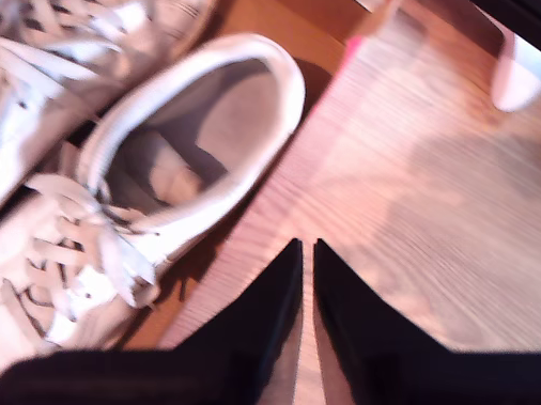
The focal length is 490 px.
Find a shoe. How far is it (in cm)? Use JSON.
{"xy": [59, 277], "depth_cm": 25.5}
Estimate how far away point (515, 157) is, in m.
0.364
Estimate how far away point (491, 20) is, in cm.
37.4
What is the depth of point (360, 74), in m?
0.365
